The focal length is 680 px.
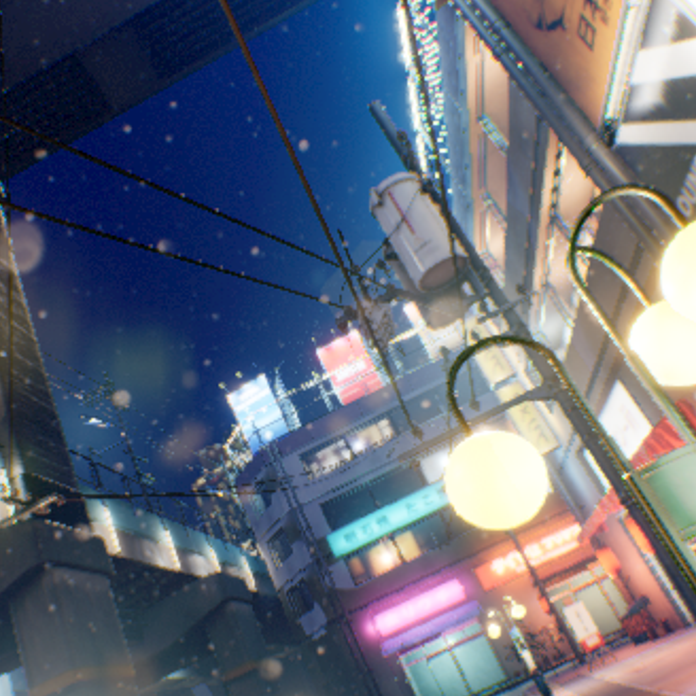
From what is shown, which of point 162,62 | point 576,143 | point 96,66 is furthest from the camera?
point 162,62

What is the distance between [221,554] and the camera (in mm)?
33934

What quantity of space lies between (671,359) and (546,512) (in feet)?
108

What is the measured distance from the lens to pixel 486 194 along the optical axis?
18462 millimetres

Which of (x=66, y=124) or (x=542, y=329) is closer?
(x=542, y=329)

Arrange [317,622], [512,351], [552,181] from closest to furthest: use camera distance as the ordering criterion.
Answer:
[552,181] → [512,351] → [317,622]

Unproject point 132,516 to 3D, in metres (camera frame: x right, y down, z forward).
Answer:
(-8.58, 6.77, 25.74)

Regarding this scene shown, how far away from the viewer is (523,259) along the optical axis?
1667 cm

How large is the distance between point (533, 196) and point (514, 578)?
23299 millimetres

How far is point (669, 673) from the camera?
1115 cm

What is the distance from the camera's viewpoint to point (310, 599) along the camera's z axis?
1374 inches

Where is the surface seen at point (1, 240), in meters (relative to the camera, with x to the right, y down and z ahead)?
(-13.27, -3.96, 25.40)

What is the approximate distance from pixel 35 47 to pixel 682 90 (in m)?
22.1

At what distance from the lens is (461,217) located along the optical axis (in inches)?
800

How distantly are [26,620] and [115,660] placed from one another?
109 inches

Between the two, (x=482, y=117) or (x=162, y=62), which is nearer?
(x=482, y=117)

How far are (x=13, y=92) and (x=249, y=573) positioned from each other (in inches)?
1021

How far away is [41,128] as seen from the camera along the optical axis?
2775 centimetres

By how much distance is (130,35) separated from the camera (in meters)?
25.9

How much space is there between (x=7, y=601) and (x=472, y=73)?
56.4 feet

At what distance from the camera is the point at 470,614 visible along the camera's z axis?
102ft

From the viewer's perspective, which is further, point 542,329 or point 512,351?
point 512,351

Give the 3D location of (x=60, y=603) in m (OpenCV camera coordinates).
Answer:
(-7.68, 6.85, 16.92)
